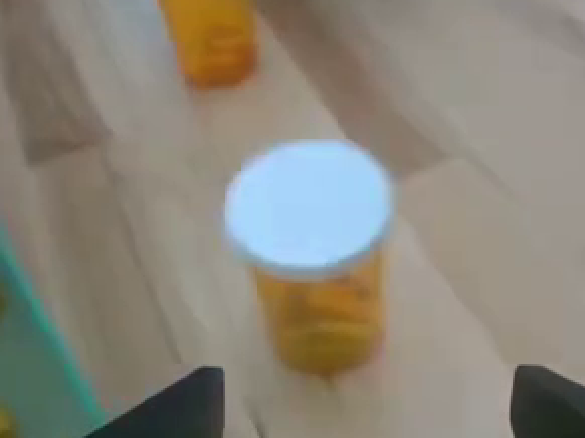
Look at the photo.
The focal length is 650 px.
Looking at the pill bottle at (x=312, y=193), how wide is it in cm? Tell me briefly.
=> The pill bottle at (x=312, y=193) has a width of 3.7cm.
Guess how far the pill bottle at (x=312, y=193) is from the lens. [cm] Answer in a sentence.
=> From the look of it, the pill bottle at (x=312, y=193) is 17.4cm from the camera.
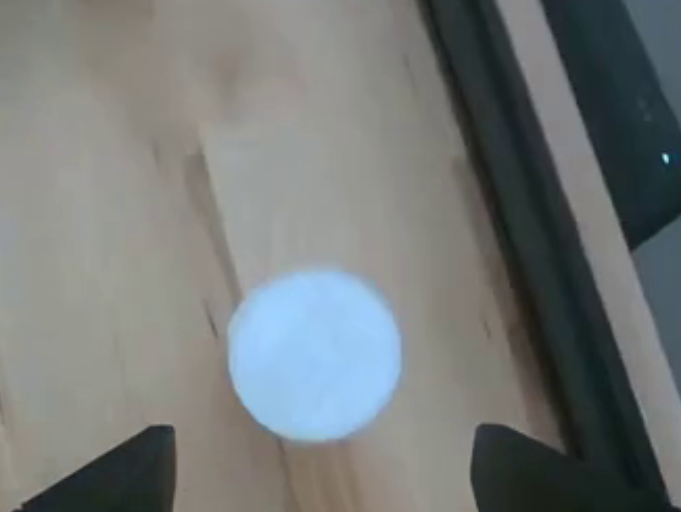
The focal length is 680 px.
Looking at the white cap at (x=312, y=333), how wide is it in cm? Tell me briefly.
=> The white cap at (x=312, y=333) has a width of 4.4cm.
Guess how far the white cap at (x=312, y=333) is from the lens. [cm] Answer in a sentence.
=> From the look of it, the white cap at (x=312, y=333) is 17.6cm from the camera.
